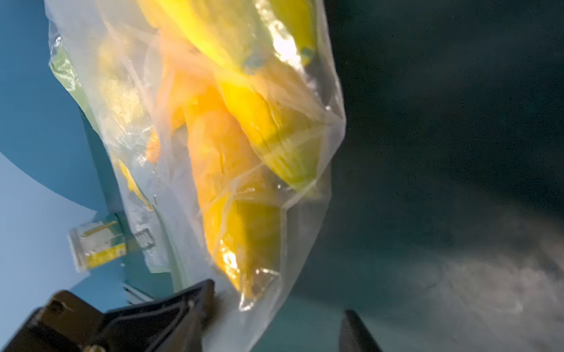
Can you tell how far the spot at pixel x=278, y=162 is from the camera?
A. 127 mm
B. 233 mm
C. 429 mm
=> A. 127 mm
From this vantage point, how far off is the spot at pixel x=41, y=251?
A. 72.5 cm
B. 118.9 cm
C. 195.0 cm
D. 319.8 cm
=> A. 72.5 cm
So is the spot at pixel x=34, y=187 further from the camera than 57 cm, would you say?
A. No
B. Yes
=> B. Yes
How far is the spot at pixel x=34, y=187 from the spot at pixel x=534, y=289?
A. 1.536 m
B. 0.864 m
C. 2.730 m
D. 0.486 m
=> B. 0.864 m
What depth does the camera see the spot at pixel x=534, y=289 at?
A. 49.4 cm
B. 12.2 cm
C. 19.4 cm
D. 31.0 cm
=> B. 12.2 cm
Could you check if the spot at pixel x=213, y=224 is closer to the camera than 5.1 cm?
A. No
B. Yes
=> A. No
